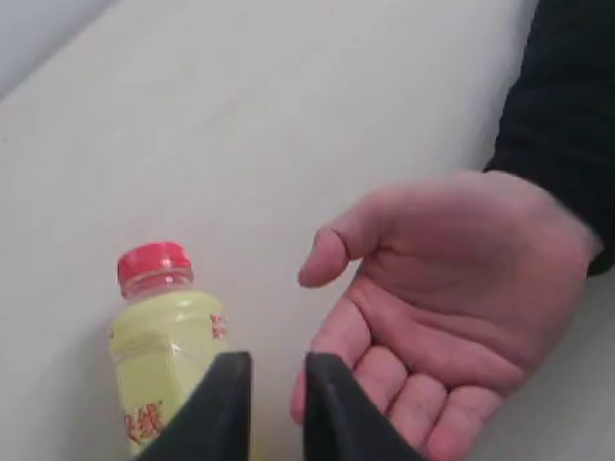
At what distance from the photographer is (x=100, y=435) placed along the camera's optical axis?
0.347 m

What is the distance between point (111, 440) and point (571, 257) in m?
0.251

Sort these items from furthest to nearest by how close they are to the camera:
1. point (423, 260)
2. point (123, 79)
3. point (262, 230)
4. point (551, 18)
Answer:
point (123, 79)
point (262, 230)
point (551, 18)
point (423, 260)

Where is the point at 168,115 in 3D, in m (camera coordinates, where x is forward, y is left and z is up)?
(0.441, 0.097, 0.080)

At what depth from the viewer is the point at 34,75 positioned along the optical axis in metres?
0.461

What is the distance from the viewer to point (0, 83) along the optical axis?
45.3 centimetres

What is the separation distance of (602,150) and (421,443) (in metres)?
0.152

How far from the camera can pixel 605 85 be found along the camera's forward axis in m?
0.302

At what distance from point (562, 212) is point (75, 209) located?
0.291 m

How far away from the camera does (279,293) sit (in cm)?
38.0

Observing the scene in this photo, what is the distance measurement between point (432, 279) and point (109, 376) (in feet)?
0.650

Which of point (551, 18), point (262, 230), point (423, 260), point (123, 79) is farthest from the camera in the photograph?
point (123, 79)

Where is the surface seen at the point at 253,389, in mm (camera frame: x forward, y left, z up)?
(356, 30, -89)

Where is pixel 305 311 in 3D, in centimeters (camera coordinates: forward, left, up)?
(37.5, 0.1, -4.8)

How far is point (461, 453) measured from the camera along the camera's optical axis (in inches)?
9.93

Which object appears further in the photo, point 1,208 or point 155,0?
point 155,0

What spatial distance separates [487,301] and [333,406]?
0.189 m

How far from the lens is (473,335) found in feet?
0.884

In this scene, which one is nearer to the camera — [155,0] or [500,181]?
[500,181]

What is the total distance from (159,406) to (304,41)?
0.286 m

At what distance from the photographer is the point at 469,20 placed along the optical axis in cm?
46.8

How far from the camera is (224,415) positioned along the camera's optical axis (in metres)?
0.091

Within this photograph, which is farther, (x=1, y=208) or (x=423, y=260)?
(x=1, y=208)
